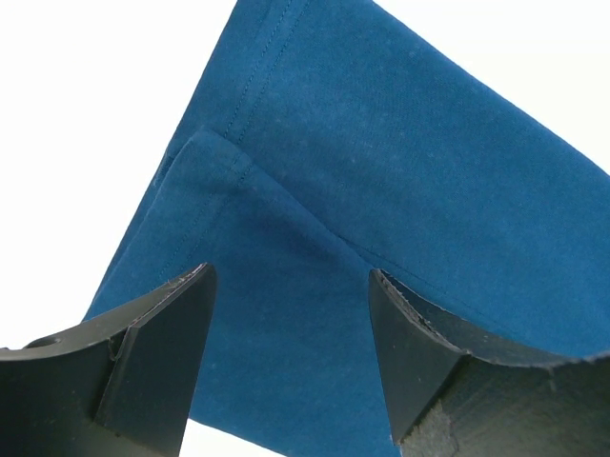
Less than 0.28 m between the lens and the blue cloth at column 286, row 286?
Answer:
yes
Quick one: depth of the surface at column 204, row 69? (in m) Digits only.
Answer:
0.160
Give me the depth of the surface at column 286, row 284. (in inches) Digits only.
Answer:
7.1
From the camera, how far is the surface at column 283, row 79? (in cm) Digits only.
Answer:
15.5
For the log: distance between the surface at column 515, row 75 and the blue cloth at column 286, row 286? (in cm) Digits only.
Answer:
15.1
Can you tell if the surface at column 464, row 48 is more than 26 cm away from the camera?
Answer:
no
